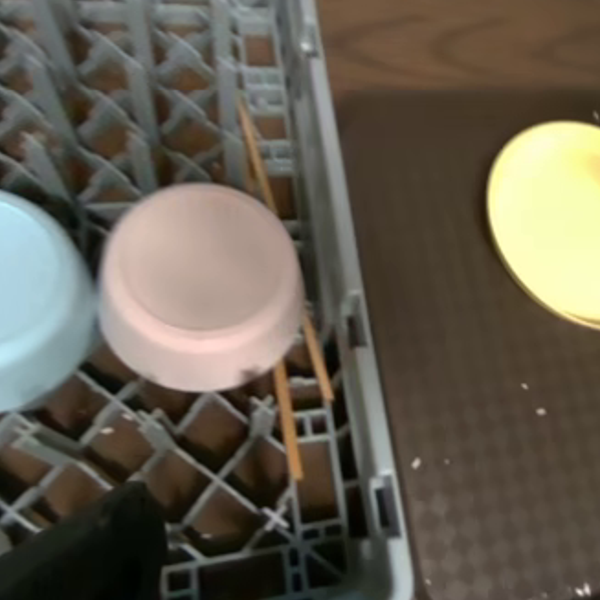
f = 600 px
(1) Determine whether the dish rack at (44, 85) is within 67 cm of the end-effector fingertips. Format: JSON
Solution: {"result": true}
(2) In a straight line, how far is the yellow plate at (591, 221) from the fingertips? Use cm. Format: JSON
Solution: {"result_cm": 44.2}
